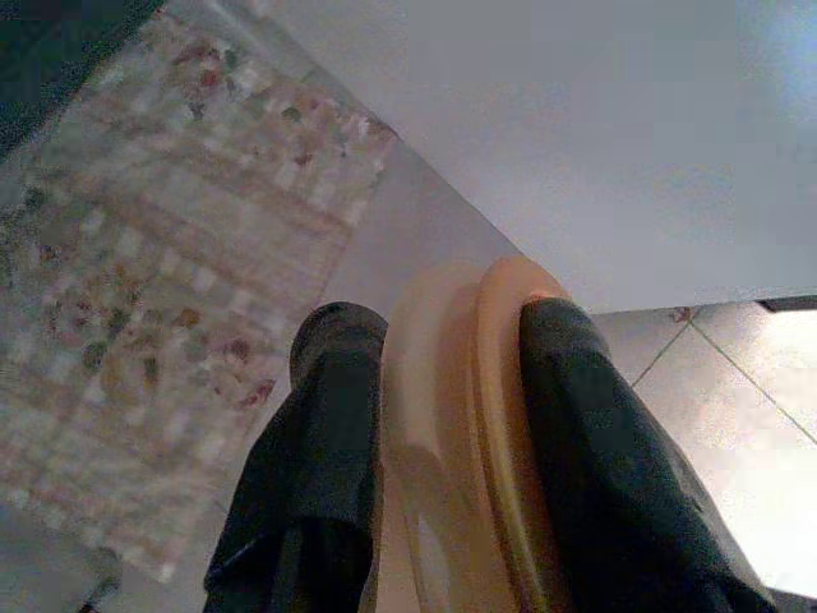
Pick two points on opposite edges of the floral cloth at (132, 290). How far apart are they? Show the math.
True size: about 63.0 cm
Endpoints: (24, 508), (252, 51)
Size in pixels = sqrt((252 - 24)^2 + (508 - 51)^2) = 511 px
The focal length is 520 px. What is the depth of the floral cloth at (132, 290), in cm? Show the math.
Distance from the camera = focal length * true size / size in pixels = 520 * 63.0 / 511 = 64.1 cm
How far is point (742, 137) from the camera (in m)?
0.269
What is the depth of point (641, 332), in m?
0.680
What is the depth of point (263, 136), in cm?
65.3
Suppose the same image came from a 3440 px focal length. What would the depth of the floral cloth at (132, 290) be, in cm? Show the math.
Distance from the camera = focal length * true size / size in pixels = 3440 * 63.0 / 511 = 424.1 cm
